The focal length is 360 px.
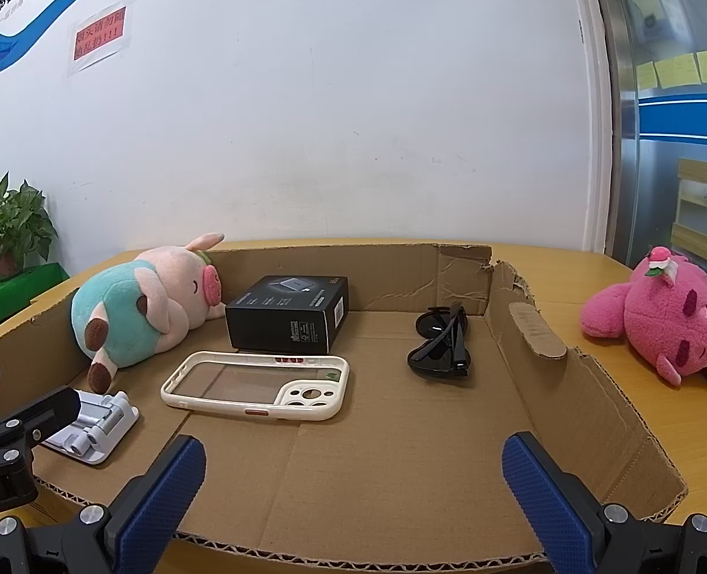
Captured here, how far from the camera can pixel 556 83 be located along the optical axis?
686 millimetres

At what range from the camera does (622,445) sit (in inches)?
4.69

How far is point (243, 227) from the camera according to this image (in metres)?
0.89

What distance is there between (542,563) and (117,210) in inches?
46.18

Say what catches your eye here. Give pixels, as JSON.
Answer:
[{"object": "red wall notice", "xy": [99, 35]}]

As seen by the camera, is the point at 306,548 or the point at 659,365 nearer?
the point at 306,548

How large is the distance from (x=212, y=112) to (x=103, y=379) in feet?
2.54

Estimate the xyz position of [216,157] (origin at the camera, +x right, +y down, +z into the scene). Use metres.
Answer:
(-0.347, -0.342, 0.833)

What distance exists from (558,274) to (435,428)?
0.51 m

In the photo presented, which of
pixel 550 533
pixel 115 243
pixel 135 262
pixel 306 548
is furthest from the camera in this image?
pixel 115 243

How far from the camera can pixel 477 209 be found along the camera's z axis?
82.2 centimetres

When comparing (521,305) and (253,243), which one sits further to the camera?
(253,243)

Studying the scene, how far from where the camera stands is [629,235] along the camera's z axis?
0.74 meters

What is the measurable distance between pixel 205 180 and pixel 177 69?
0.34m

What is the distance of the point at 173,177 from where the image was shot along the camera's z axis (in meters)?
0.86

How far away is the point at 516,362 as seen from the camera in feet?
0.91

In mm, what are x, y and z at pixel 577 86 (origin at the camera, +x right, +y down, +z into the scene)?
(562, -536, 677)

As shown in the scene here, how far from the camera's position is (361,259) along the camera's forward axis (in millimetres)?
407
